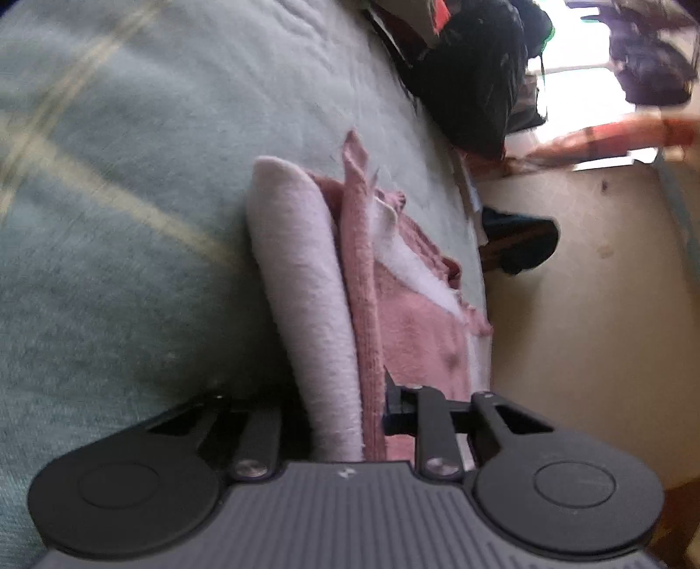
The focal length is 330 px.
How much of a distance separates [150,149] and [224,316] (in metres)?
0.06

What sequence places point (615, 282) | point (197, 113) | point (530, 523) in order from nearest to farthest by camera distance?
1. point (530, 523)
2. point (197, 113)
3. point (615, 282)

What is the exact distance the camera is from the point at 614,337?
4.585ft

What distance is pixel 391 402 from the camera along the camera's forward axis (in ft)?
0.33

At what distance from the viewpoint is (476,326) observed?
1.497 feet

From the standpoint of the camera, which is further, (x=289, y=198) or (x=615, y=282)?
(x=615, y=282)

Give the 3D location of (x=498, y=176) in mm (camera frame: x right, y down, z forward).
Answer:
(1054, -819, 1989)

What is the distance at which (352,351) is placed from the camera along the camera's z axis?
9.3cm

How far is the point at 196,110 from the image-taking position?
0.298ft

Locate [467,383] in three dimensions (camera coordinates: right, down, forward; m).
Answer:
(0.135, 0.100, 0.339)

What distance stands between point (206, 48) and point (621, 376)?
2107mm

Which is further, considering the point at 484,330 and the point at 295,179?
the point at 484,330

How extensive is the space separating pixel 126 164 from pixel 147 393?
59 millimetres

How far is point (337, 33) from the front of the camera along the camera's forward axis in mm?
245

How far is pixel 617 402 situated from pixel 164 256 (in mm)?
2081

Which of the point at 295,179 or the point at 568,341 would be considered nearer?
the point at 295,179

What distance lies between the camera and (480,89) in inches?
19.90

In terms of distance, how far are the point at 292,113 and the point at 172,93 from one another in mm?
79

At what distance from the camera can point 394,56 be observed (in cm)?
41.9

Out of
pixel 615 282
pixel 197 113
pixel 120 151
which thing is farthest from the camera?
pixel 615 282

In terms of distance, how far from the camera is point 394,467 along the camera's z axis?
0.203 feet

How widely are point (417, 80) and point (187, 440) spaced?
0.70 m

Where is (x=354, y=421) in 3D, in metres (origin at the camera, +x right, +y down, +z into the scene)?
(0.002, 0.035, 0.086)
